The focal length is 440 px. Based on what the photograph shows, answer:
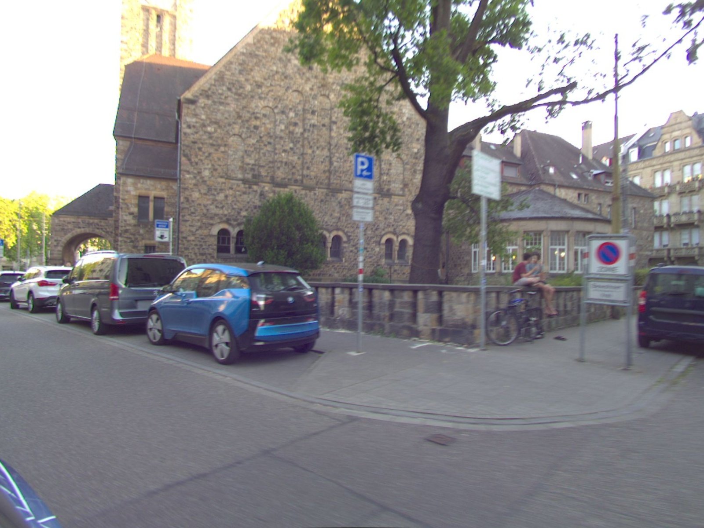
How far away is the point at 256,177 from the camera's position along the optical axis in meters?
25.6

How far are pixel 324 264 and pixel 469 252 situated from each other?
1085 centimetres

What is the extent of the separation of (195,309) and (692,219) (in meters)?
56.6

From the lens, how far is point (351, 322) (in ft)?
33.1

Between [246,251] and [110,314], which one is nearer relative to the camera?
[110,314]

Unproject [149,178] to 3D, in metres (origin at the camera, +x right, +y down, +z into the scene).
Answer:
(-11.72, -4.80, 25.58)

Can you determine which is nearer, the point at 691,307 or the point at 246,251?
the point at 691,307

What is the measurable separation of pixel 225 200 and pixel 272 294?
64.0ft

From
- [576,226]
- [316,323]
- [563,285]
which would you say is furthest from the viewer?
[576,226]

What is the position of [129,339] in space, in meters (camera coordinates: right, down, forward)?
(-4.67, 1.54, 9.31)

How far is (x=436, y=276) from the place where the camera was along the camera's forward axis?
14.1 meters

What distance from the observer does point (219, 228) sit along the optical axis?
81.4 feet

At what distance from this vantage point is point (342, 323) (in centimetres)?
1027

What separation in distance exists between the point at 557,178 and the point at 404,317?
107ft

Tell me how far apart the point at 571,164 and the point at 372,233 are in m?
23.5

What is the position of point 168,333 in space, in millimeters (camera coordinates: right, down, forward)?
(-3413, 1255, 8212)

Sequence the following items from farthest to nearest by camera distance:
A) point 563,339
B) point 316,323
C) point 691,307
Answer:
point 563,339, point 691,307, point 316,323

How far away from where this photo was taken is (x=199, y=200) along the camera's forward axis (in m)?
24.4

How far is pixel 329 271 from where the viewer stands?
27213 millimetres

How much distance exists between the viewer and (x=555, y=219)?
26.7 meters

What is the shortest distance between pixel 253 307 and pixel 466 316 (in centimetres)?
386

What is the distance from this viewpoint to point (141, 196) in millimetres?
25579

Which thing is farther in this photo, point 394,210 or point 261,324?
point 394,210
